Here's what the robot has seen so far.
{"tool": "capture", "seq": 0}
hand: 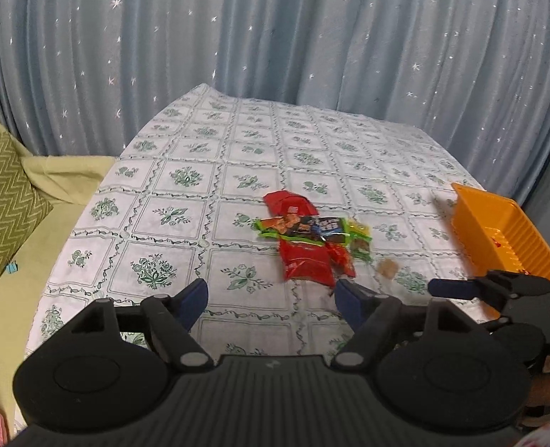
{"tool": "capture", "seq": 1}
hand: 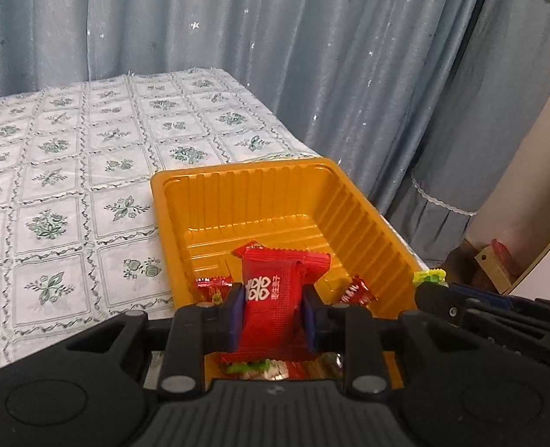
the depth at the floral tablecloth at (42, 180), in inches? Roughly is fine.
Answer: 14 inches.
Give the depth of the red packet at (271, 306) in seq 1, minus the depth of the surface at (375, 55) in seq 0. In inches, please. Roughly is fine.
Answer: -22 inches.
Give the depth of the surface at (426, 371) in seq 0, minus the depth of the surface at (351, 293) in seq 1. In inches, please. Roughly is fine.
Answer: -10 inches.
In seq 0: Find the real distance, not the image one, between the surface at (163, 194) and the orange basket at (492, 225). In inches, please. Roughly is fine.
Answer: 24 inches.
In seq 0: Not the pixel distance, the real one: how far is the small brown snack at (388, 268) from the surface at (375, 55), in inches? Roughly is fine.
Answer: 29 inches.
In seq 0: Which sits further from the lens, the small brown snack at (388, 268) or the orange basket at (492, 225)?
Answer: The orange basket.
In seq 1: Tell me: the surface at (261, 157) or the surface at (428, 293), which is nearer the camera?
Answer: The surface at (428, 293).
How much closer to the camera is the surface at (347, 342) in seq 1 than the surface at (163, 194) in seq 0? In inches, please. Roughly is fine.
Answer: 11 inches.
